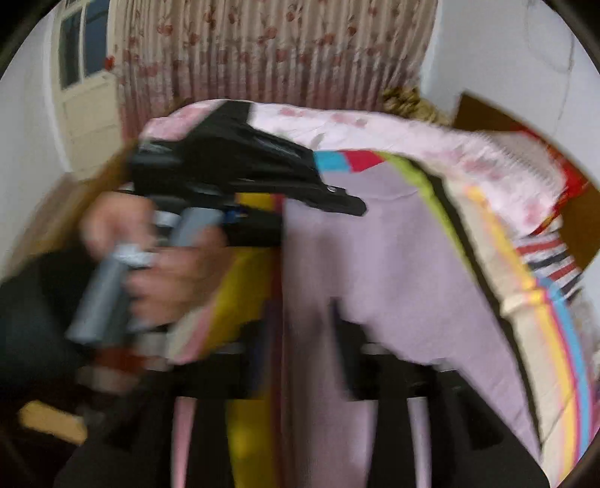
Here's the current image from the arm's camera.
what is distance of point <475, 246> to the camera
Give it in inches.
That's 9.4 in.
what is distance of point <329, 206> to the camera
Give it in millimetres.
168 mm from the camera.
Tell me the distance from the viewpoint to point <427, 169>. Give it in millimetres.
Somewhere near 331 mm.
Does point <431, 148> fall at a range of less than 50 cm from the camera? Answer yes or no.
No.
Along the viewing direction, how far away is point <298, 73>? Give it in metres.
Somewhere near 1.344 m.
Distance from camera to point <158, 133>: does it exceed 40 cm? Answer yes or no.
Yes.
